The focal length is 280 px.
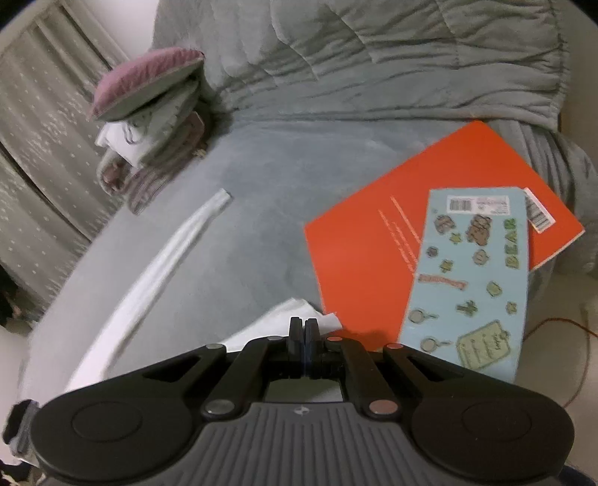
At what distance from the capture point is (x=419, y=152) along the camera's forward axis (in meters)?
0.27

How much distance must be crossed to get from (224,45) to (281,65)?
0.21 m

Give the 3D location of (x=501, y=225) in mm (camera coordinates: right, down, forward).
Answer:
(151, -25, 170)

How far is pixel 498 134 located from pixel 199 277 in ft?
1.37

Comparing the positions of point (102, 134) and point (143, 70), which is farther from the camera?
point (102, 134)

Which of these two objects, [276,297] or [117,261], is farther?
[117,261]

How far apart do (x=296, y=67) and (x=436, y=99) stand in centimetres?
29.7

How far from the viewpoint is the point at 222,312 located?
315mm

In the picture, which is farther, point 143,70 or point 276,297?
point 143,70

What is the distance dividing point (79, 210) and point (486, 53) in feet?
9.25

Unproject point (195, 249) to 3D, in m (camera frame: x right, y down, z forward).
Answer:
(-0.176, -0.015, 0.442)

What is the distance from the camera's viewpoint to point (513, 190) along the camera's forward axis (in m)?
0.17

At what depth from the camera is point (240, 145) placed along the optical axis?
2.040 feet

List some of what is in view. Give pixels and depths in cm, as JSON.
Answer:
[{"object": "orange booklet", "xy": [374, 239], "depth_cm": 24.3}, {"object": "grey bed", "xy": [262, 209], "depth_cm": 39.7}, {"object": "pink-edged pillow", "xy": [146, 80], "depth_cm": 60.8}, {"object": "light-blue sticker sheet", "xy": [475, 277], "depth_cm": 16.8}]

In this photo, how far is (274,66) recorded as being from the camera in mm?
457

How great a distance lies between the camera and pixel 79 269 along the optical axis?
117.3 cm

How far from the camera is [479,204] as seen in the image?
7.47 inches

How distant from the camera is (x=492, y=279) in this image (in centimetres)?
15.9
